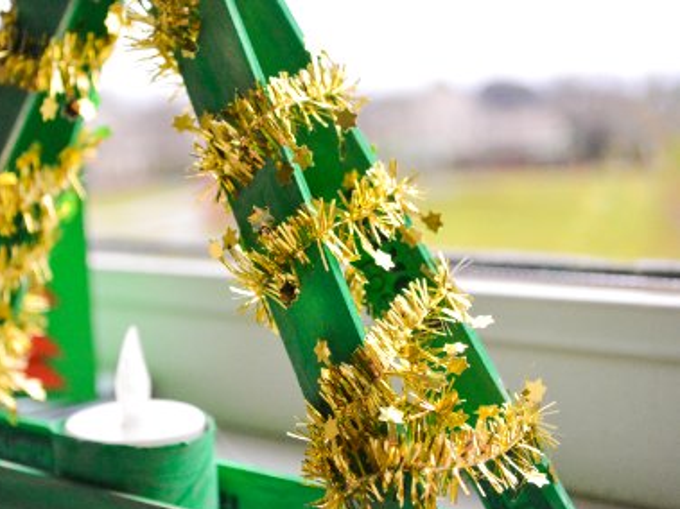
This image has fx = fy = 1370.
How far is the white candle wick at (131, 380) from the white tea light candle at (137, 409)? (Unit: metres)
Approx. 0.008 m
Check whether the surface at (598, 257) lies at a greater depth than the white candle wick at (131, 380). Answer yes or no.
Yes
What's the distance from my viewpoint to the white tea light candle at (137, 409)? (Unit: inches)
Approx. 14.8 in
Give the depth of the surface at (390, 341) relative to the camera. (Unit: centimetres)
Approx. 32.1 cm
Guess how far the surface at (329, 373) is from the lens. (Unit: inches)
Approx. 12.5 in
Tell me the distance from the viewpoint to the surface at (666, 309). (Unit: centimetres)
Approx. 40.0 cm
